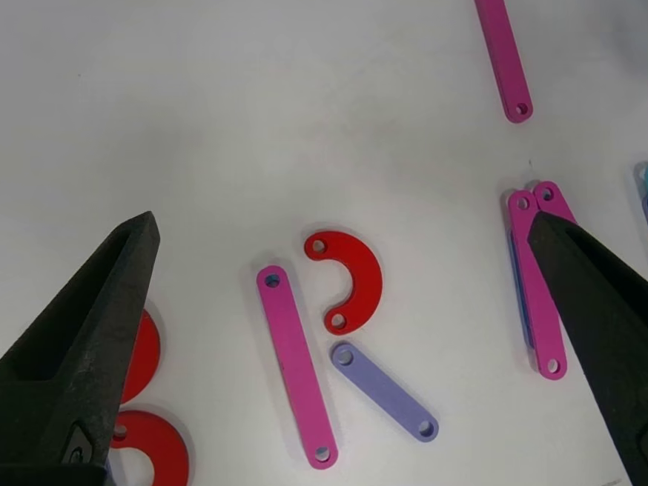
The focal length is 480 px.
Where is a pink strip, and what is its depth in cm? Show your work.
Position in the image: (290, 344)
Edges: (267, 267), (326, 468)
Span in the image = √((326 − 267)² + (468 − 267)²) = 209 px
Actual span ≈ 13.2 cm
Depth = focal length × actual span / span in the image = 480 × 13.2 / 209 = 30.3 cm
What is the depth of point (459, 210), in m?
0.334
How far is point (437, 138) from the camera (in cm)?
33.8
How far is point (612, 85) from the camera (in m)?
0.359
